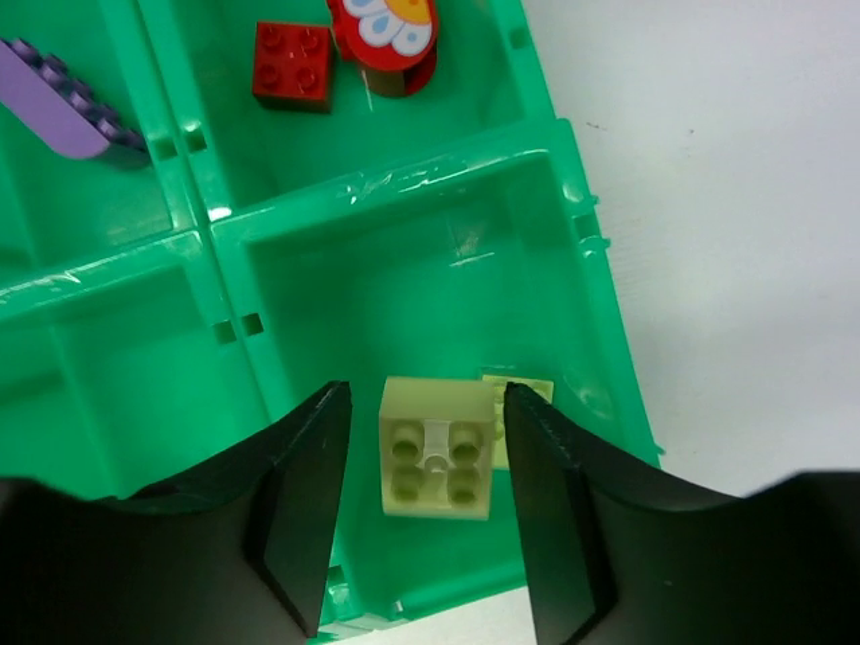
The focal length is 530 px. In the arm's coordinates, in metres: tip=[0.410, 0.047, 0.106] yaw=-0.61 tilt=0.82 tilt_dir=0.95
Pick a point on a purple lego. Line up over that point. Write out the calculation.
Purple lego: at (55, 104)
Going straight down, the gripper lands at: (425, 394)
Offset right in the picture ≈ -0.149 m
Offset up in the picture ≈ 0.106 m
Picture right, in the arm's axes = (cos(yaw), sin(yaw)) = (cos(-0.61), sin(-0.61)) = (0.820, -0.573)
Picture up, in the arm's axes = (-sin(yaw), cos(yaw)) = (0.573, 0.820)
Move = offset right × picture right + offset up × picture up = -0.149 × (0.820, -0.573) + 0.106 × (0.573, 0.820) = (-0.061, 0.172) m
New position = tip + move = (0.410, 0.047) + (-0.061, 0.172) = (0.349, 0.219) m
Distance to move = √((-0.061)² + 0.172²) = 0.182 m
Lined up already (within 0.02 m)? 0.182 ≥ 0.02, so no
